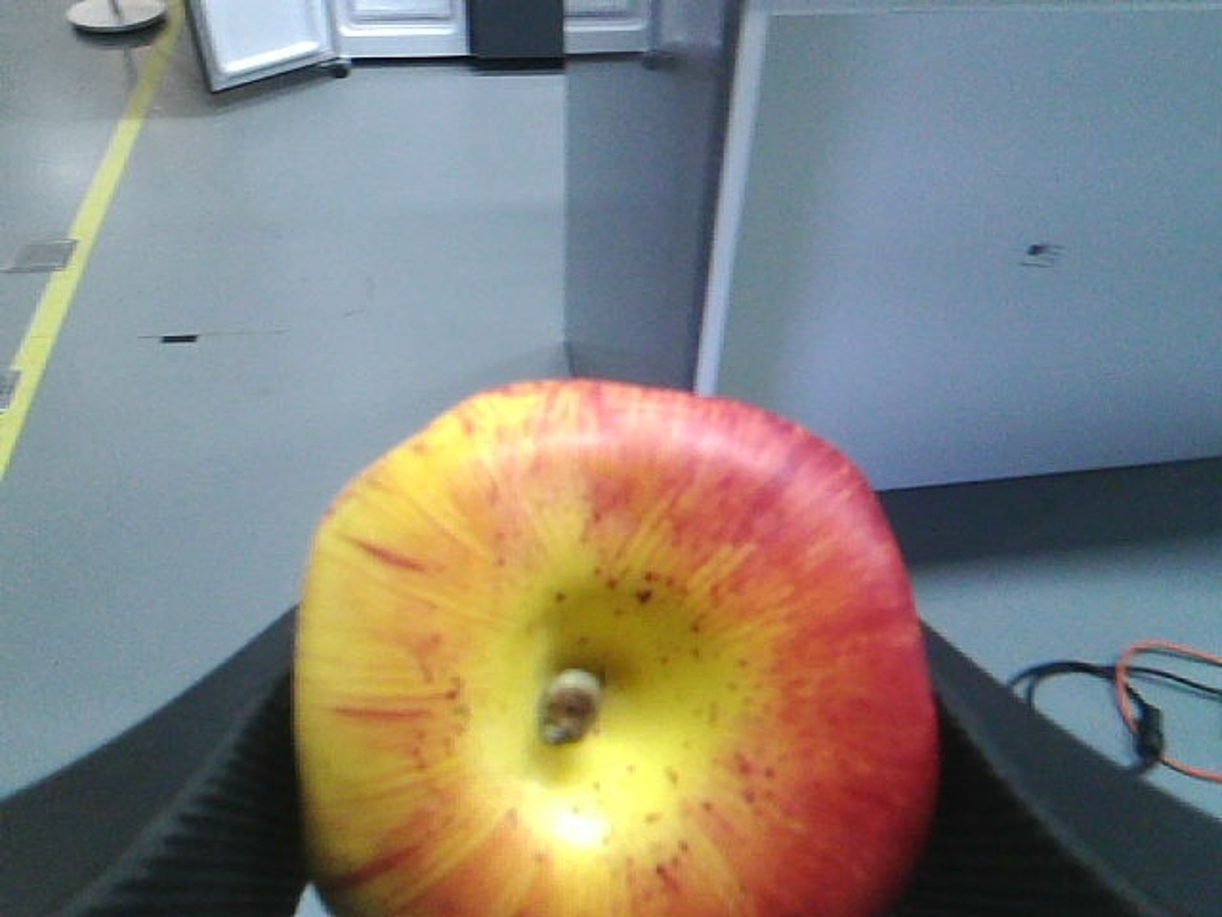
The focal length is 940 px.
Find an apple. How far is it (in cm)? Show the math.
Location: (613, 677)
Opposite edges: (296, 648), (923, 648)
Size in pixels = 923 − 296 = 627 px
True size ≈ 6.2 cm
Distance from the camera = focal length × true size ÷ size in pixels = 940 × 6.2 ÷ 627 = 9.3 cm
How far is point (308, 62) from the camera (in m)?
2.619
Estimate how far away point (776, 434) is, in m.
0.101
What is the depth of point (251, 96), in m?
2.579
